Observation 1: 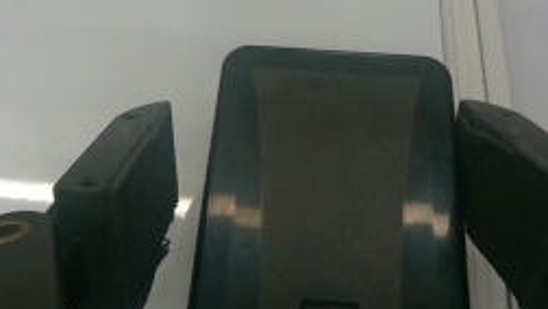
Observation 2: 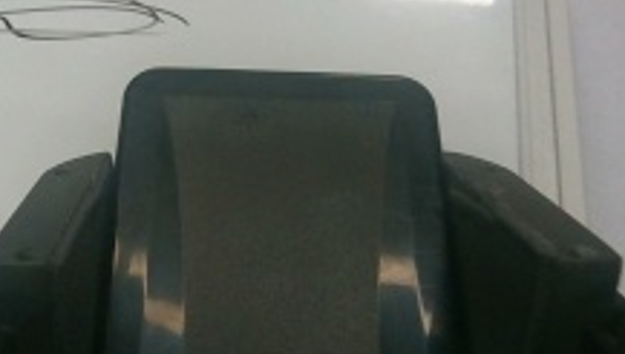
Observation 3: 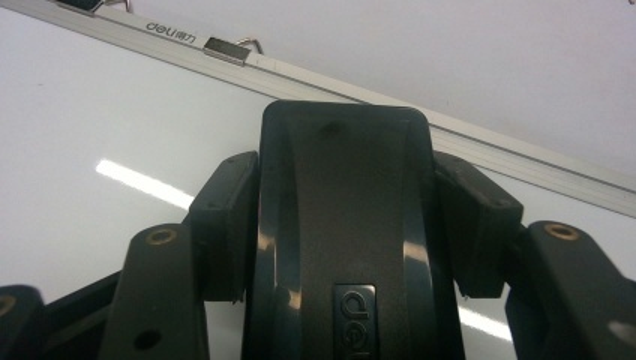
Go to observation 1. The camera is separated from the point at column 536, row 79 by 14.1 cm.
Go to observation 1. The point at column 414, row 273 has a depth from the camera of 7.6 cm.
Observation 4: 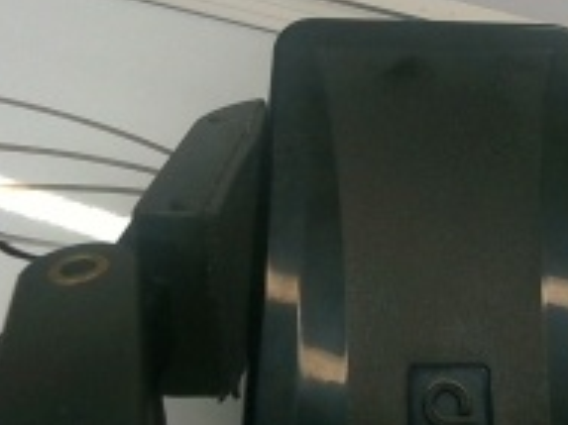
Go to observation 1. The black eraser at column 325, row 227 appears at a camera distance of 7.8 cm.
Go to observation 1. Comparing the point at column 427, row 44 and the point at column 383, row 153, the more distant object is the point at column 427, row 44.
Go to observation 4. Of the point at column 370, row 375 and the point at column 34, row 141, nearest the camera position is the point at column 370, row 375.
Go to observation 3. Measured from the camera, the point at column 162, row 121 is 12.4 cm away.
